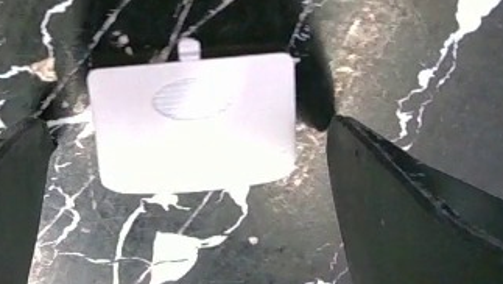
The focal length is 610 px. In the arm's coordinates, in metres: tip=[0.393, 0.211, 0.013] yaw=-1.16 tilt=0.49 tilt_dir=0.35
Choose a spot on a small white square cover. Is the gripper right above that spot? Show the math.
Small white square cover: pixel (187, 125)
Where the gripper would land: (188, 133)
Offset right in the picture ≈ -0.001 m
Offset up in the picture ≈ 0.004 m
Picture right, in the arm's axes = (cos(yaw), sin(yaw)) = (cos(-1.16), sin(-1.16)) = (0.399, -0.917)
Picture up, in the arm's axes = (-sin(yaw), cos(yaw)) = (0.917, 0.399)
Move = offset right * picture right + offset up * picture up = -0.001 * (0.399, -0.917) + 0.004 * (0.917, 0.399) = (0.003, 0.003) m
Target = tip + move = (0.393, 0.211) + (0.003, 0.003) = (0.396, 0.214) m
Distance to move = sqrt(0.003^2 + 0.003^2) = 0.004 m
Lined up (within 0.02 m)? 0.004 < 0.02, so yes
